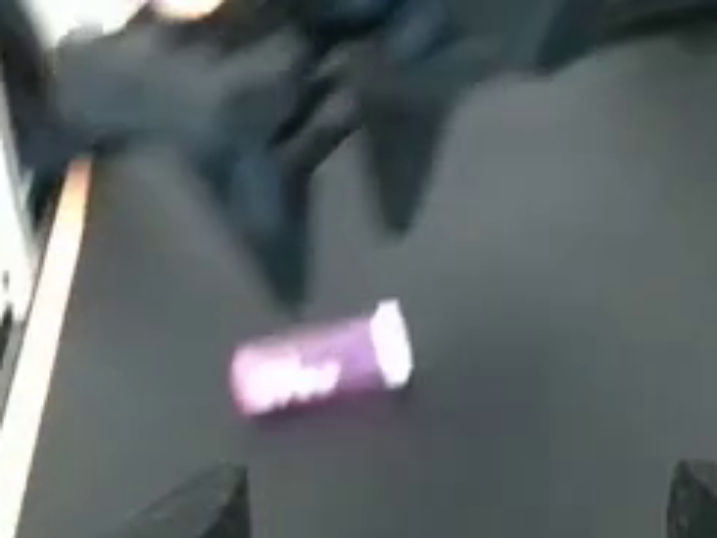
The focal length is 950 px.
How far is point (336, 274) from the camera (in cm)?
40.4
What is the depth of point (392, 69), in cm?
30.9
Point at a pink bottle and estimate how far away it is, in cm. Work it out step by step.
Pixel: (318, 363)
Edge pixels: (234, 391), (409, 339)
Apparent size = √((409 - 234)² + (391 - 339)²) = 183 px
Actual size ≈ 6.8 cm
Distance from the camera = focal length · actual size / apparent size = 950 · 6.8 / 183 = 35.3 cm
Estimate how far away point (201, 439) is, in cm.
35.8
